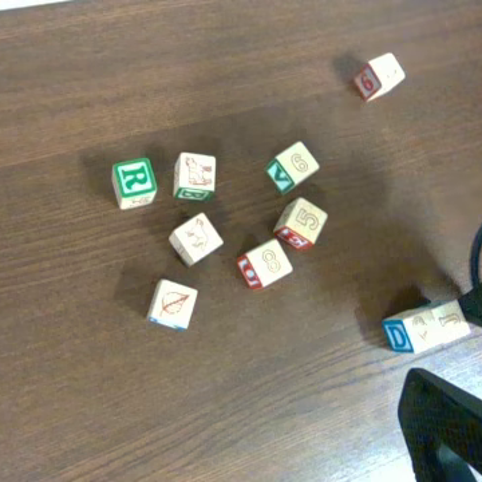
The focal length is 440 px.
Question: How much farther forward along the tool axis is the green-marked cube located at x=133, y=180 than the fingertips?
1. 12.1 cm
2. 39.0 cm
3. 26.4 cm
4. 17.8 cm
Answer: 3

Question: Where is the green-marked cube located at x=133, y=180 left-right relative to the gripper fingers, and how far?
1. left by 4.5 cm
2. right by 4.5 cm
Answer: 1

